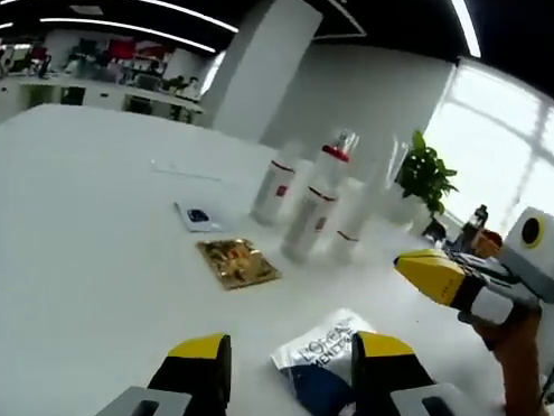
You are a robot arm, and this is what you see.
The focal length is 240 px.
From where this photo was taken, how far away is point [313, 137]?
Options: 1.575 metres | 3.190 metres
3.190 metres
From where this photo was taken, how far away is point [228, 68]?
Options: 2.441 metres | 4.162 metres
2.441 metres
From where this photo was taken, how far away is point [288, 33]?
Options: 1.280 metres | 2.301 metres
2.301 metres
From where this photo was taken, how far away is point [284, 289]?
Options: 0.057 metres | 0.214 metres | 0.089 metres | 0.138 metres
0.214 metres
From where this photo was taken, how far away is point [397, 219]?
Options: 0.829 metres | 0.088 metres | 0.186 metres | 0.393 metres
0.829 metres
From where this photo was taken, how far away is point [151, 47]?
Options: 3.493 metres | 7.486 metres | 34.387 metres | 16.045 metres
3.493 metres
